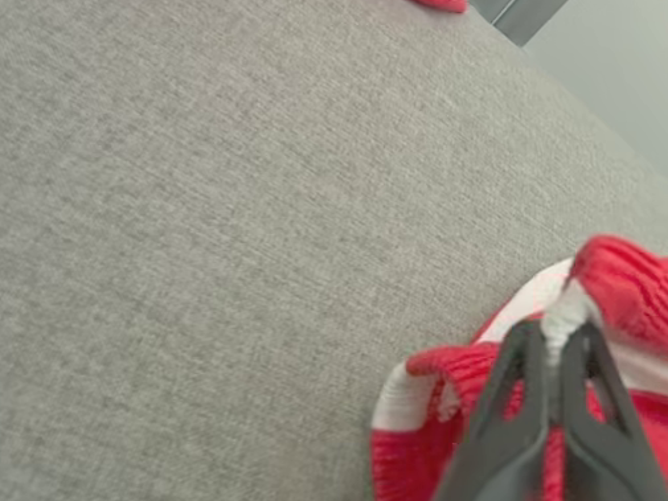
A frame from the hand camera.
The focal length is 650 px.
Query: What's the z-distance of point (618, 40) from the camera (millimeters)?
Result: 619 mm
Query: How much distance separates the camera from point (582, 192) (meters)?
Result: 0.287 m
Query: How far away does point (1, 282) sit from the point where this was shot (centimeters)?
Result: 14.8 cm
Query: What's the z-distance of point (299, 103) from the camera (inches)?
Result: 8.6 in
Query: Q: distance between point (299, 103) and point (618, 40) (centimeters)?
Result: 52.4 cm
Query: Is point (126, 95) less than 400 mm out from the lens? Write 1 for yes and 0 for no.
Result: 1
